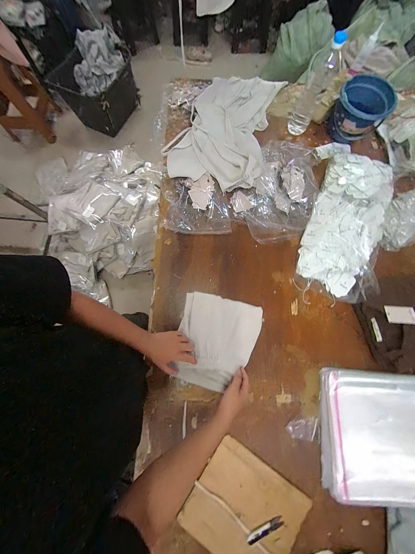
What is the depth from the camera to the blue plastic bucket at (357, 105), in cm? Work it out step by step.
Edges: (330, 137), (386, 81)
Real span parallel to the image plane ≈ 30.8 cm
Span in pixels = √((386 − 330)² + (137 − 81)²) = 79 px
Focal length ≈ 190 px
Distance = focal length × real span / span in pixels = 190 × 30.8 / 79 = 74.1 cm
